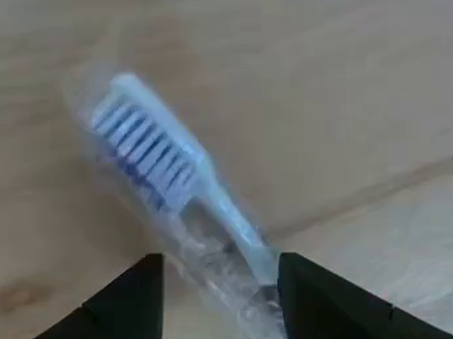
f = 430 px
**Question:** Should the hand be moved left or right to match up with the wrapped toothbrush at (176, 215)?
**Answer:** left

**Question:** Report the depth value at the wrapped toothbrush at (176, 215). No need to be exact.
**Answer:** 108 mm

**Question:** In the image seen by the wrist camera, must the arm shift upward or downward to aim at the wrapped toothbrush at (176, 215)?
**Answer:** up

